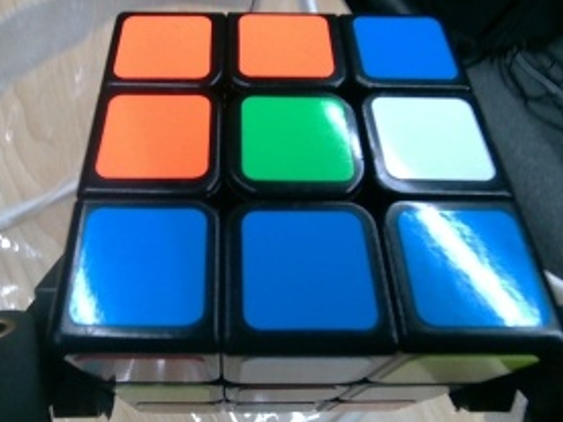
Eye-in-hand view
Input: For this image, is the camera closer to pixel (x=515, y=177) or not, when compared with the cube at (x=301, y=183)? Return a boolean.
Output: false
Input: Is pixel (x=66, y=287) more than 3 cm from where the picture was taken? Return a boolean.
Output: true
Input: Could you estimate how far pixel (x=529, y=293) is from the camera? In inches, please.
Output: 2.7 in
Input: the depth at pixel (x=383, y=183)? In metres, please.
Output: 0.074 m
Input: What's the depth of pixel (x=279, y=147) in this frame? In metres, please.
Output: 0.075 m
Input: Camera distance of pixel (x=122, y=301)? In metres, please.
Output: 0.059 m
